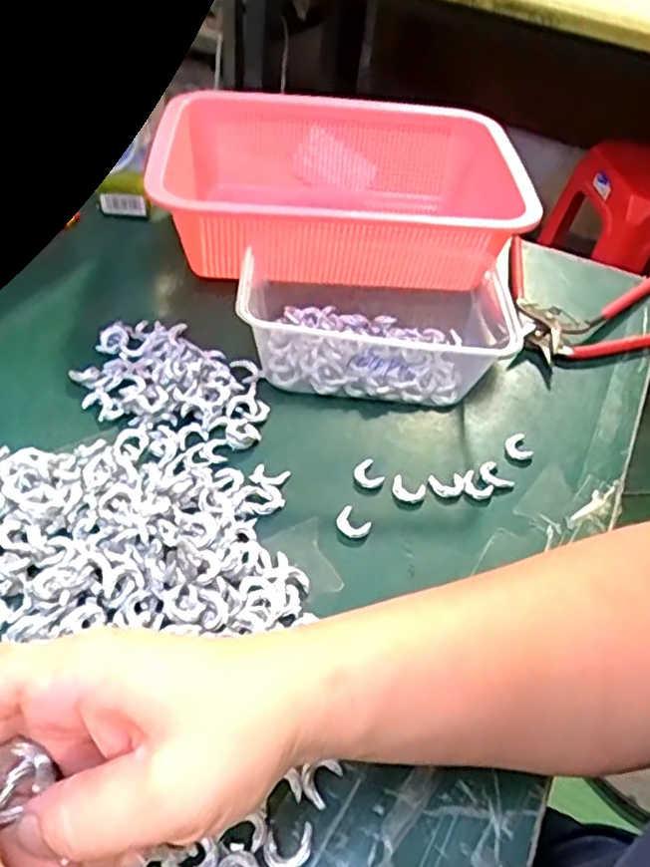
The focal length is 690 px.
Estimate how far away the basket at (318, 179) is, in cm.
51.4
